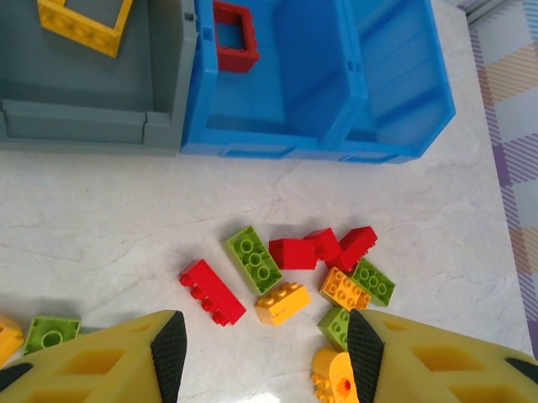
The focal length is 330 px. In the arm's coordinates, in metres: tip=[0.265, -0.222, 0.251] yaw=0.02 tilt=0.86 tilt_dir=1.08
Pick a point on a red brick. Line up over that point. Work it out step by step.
Red brick: pixel (212, 291)
Going straight down, the gripper lands at: (135, 304)
Gap right in the picture ≈ 0.058 m
Gap up in the picture ≈ 0.010 m
Picture right, in the arm's axes = (cos(yaw), sin(yaw)) = (cos(0.02), sin(0.02)) = (1.000, 0.020)
Picture up, in the arm's axes = (-sin(yaw), cos(yaw)) = (-0.020, 1.000)
Move = gap right × picture right + gap up × picture up = 0.058 × (1.000, 0.020) + 0.010 × (-0.020, 1.000) = (0.058, 0.011) m
New position = tip + move = (0.265, -0.222) + (0.058, 0.011) = (0.323, -0.211) m
Distance to move = √(0.058² + 0.011²) = 0.059 m
Lined up before moving (within 0.02 m)? 0.059 ≥ 0.02, so no
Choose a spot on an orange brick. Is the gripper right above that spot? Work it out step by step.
Orange brick: pixel (282, 302)
Going straight down, the gripper lands at: (135, 304)
Gap right in the picture ≈ 0.130 m
Gap up in the picture ≈ -0.001 m
Picture right, in the arm's axes = (cos(yaw), sin(yaw)) = (cos(0.02), sin(0.02)) = (1.000, 0.020)
Picture up, in the arm's axes = (-sin(yaw), cos(yaw)) = (-0.020, 1.000)
Move = gap right × picture right + gap up × picture up = 0.130 × (1.000, 0.020) + (-0.001) × (-0.020, 1.000) = (0.130, 0.002) m
New position = tip + move = (0.265, -0.222) + (0.130, 0.002) = (0.395, -0.220) m
Distance to move = √(0.130² + 0.002²) = 0.130 m
Lined up (within 0.02 m)? 0.130 ≥ 0.02, so no
